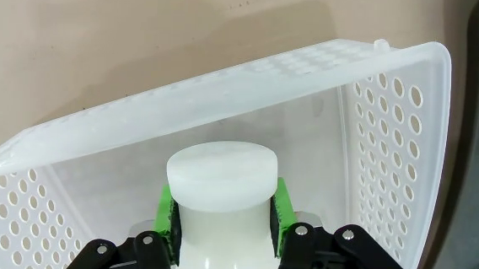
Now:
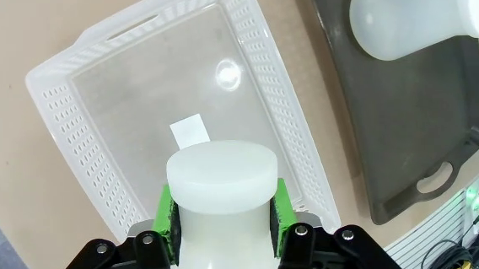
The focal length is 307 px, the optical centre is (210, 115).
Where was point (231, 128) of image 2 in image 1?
hidden
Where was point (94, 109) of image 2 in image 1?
[74, 189]
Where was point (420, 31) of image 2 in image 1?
out of view
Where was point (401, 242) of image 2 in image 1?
out of view
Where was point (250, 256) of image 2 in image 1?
moved
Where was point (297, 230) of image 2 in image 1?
on the gripper
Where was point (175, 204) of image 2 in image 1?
on the gripper
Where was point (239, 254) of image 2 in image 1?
moved
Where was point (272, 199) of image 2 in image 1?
on the gripper
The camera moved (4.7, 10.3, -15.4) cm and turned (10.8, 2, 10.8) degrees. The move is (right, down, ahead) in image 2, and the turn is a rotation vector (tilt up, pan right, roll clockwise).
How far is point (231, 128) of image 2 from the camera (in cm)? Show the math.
In image 1: hidden, so can't triangulate
Estimated depth ≈ 33.9 cm
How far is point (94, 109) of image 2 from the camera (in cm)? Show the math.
In image 1: (74, 189)
Lens distortion: too large to triangulate
Estimated depth ≈ 31.8 cm
